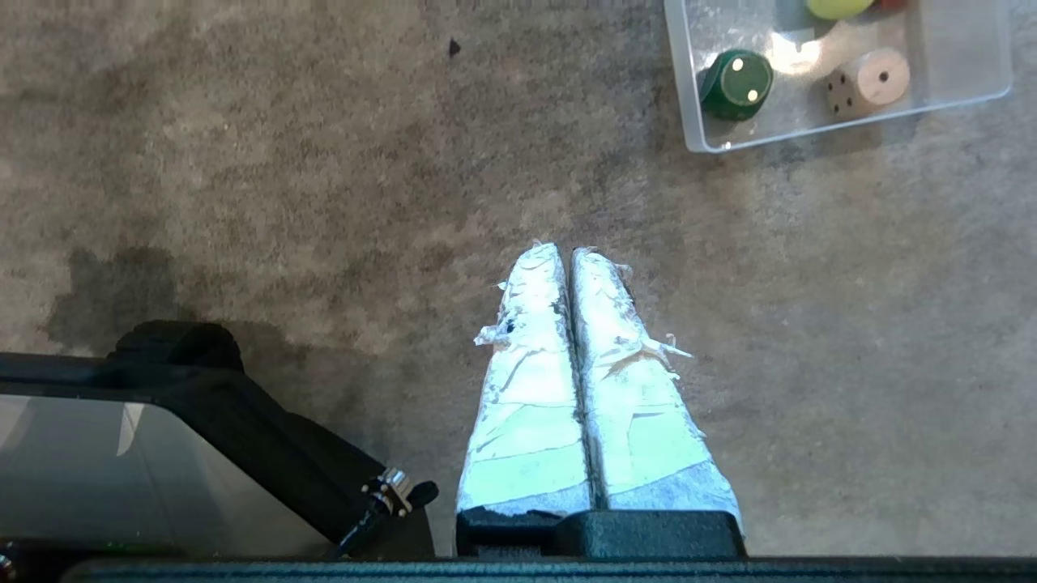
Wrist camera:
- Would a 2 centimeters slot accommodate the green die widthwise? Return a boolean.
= False
